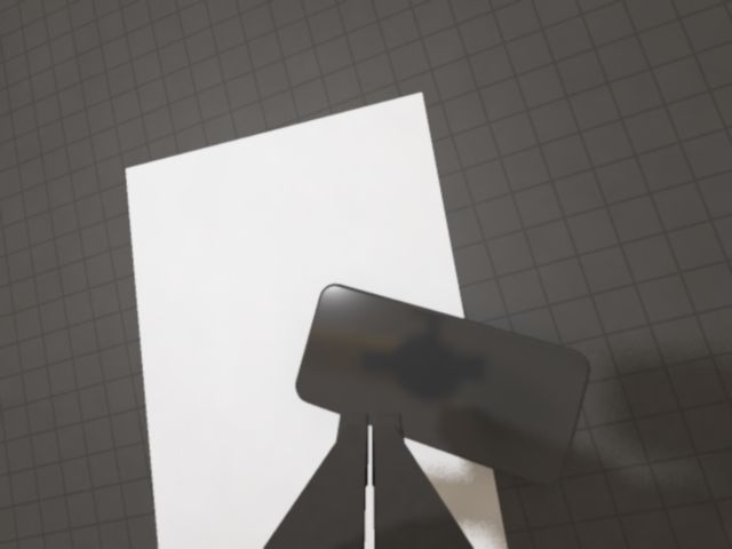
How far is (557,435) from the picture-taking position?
0.577ft

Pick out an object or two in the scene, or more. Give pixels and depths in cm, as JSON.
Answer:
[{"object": "phone", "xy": [446, 381], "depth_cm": 18.7}]

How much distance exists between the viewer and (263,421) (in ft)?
0.697

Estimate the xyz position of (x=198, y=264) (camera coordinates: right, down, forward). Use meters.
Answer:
(-0.110, -0.006, 0.229)

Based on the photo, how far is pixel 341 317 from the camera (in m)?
0.201

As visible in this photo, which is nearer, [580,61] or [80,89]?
[580,61]

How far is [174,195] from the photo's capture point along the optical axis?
23.6 centimetres

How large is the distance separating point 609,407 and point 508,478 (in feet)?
0.211

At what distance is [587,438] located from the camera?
7.16 inches

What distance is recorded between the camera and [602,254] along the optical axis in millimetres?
188

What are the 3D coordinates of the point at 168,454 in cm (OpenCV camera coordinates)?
(-12.6, 11.5, 22.2)

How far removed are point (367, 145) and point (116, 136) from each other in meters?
0.185

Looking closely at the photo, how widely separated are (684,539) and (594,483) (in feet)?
0.149

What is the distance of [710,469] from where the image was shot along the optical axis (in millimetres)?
171

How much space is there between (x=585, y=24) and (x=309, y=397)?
26.4 cm

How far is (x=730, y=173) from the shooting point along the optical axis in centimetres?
18.0
